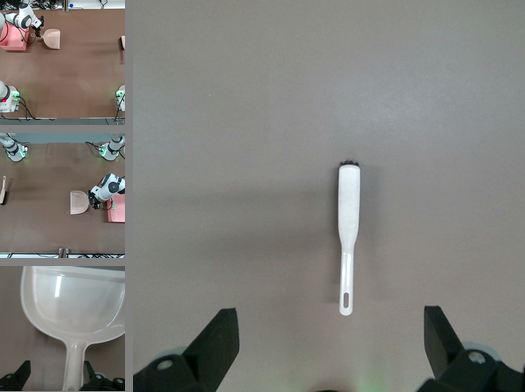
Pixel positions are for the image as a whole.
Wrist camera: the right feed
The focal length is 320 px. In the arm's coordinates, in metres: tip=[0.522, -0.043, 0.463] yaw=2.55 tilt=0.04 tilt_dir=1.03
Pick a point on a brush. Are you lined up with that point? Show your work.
Brush: pixel (349, 220)
Where the gripper would land: (343, 194)
Offset right in the picture ≈ 0.009 m
Offset up in the picture ≈ -0.051 m
Picture right, in the arm's axes = (cos(yaw), sin(yaw)) = (cos(2.55), sin(2.55)) = (-0.830, 0.558)
Picture up, in the arm's axes = (-sin(yaw), cos(yaw)) = (-0.558, -0.830)
Move = offset right × picture right + offset up × picture up = 0.009 × (-0.830, 0.558) + (-0.051) × (-0.558, -0.830) = (0.021, 0.047) m
New position = tip + move = (0.522, -0.043) + (0.021, 0.047) = (0.543, 0.004) m
Length of the move = √(0.021² + 0.047²) = 0.051 m
Lined up (within 0.02 m)? 0.051 ≥ 0.02, so no
